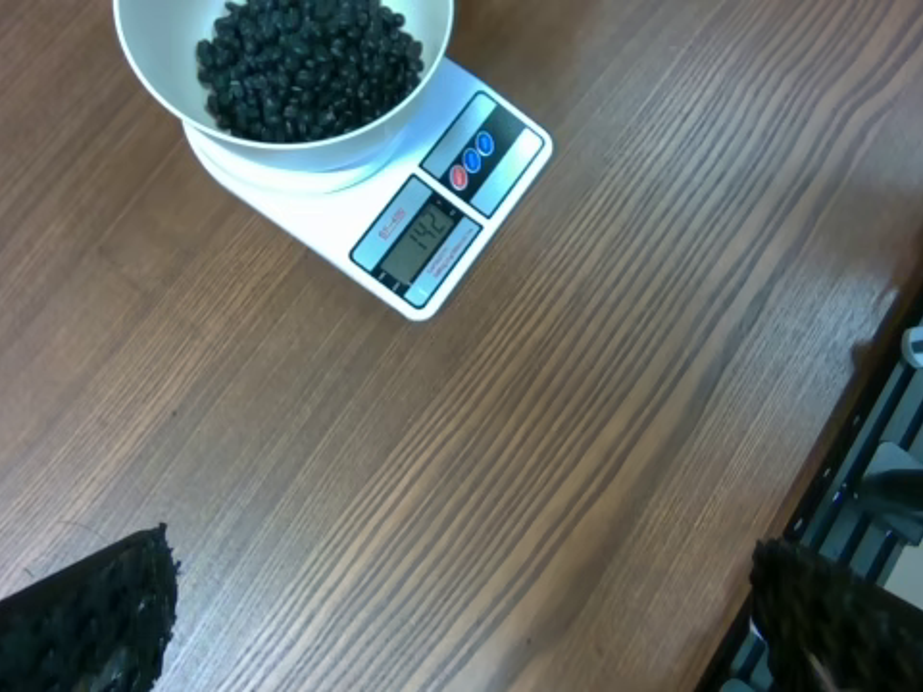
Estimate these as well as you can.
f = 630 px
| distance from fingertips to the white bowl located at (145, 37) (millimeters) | 334 |
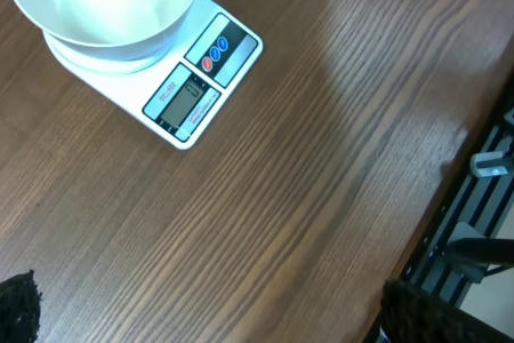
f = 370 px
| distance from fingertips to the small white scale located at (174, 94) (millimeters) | 306 |
